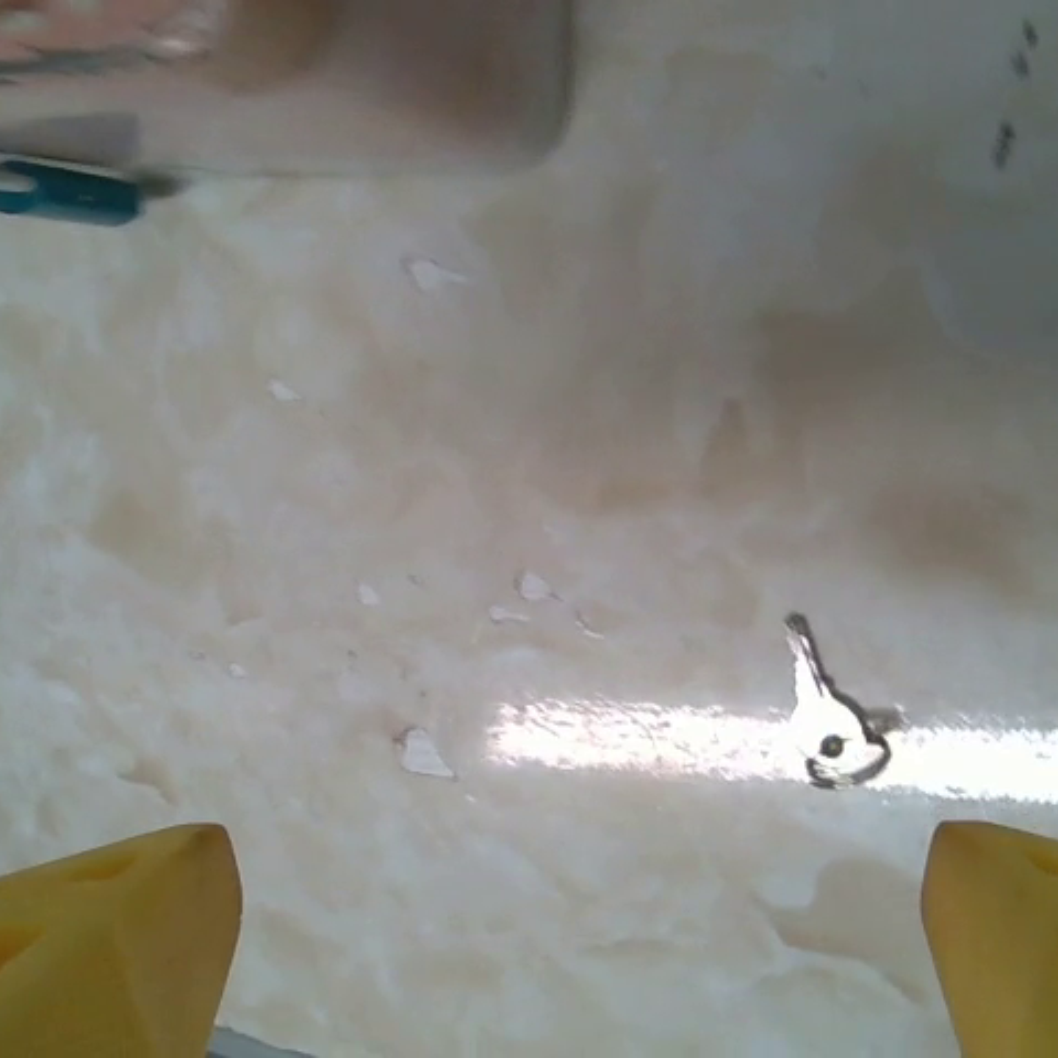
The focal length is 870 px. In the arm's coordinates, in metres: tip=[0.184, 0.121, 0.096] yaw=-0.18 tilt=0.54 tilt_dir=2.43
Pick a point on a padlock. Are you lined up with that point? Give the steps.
Padlock: at (36, 192)
Going straight down, the gripper lands at: (785, 644)
Offset right in the picture ≈ -0.157 m
Offset up in the picture ≈ 0.092 m
Picture right, in the arm's axes = (cos(yaw), sin(yaw)) = (cos(-0.18), sin(-0.18)) = (0.984, -0.179)
Picture up, in the arm's axes = (-sin(yaw), cos(yaw)) = (0.179, 0.984)
Move = offset right * picture right + offset up * picture up = -0.157 * (0.984, -0.179) + 0.092 * (0.179, 0.984) = (-0.138, 0.119) m
New position = tip + move = (0.184, 0.121) + (-0.138, 0.119) = (0.046, 0.240) m
Length of the move = sqrt((-0.138)^2 + 0.119^2) = 0.182 m
Lined up (within 0.02 m)? 0.182 >= 0.02, so no
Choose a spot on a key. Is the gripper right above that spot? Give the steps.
Key: at (823, 710)
Going straight down, the gripper lands at: (785, 644)
Offset right in the picture ≈ 0.008 m
Offset up in the picture ≈ -0.013 m
Picture right, in the arm's axes = (cos(yaw), sin(yaw)) = (cos(-0.18), sin(-0.18)) = (0.984, -0.179)
Picture up, in the arm's axes = (-sin(yaw), cos(yaw)) = (0.179, 0.984)
Move = offset right * picture right + offset up * picture up = 0.008 * (0.984, -0.179) + (-0.013) * (0.179, 0.984) = (0.006, -0.014) m
New position = tip + move = (0.184, 0.121) + (0.006, -0.014) = (0.190, 0.107) m
Length of the move = sqrt(0.006^2 + (-0.014)^2) = 0.015 m
Lined up (within 0.02 m)? 0.015 < 0.02, so yes
